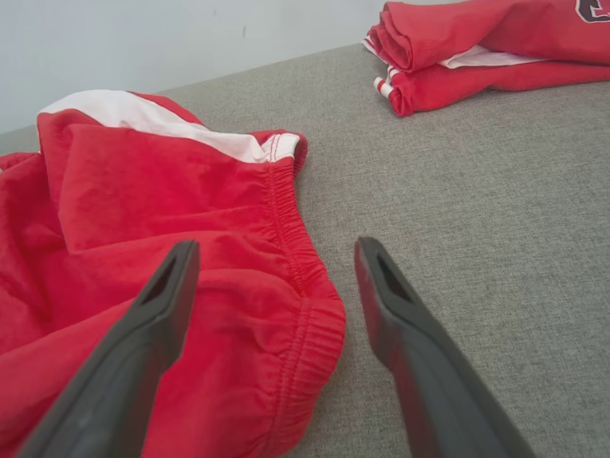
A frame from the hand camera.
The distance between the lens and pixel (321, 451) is 144 mm.
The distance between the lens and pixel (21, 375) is 148 mm.
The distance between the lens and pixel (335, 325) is 139 mm.
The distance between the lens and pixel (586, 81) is 252 mm.
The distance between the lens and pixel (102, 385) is 64 mm.
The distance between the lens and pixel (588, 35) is 251 mm.
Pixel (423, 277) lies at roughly 182 mm from the camera.
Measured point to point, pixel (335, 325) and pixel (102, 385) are 87 mm apart.
